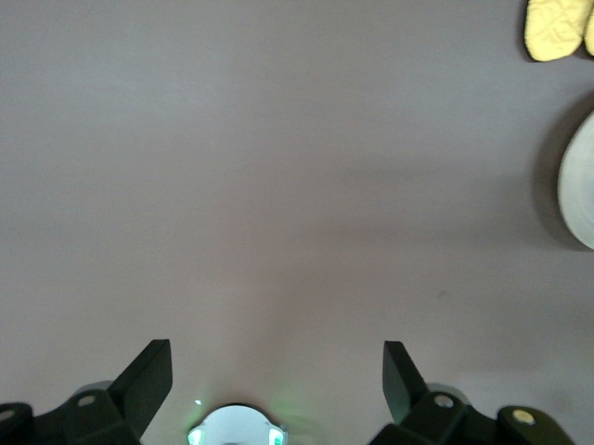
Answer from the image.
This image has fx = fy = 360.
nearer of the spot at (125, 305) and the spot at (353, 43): spot at (353, 43)
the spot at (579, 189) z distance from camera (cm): 61.5
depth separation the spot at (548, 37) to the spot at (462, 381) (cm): 19.3
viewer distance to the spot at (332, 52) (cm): 54.9
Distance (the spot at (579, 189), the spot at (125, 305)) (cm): 82.3
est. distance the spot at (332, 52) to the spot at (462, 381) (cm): 68.4
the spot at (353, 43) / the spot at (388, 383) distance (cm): 53.6
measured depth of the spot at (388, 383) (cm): 13.8
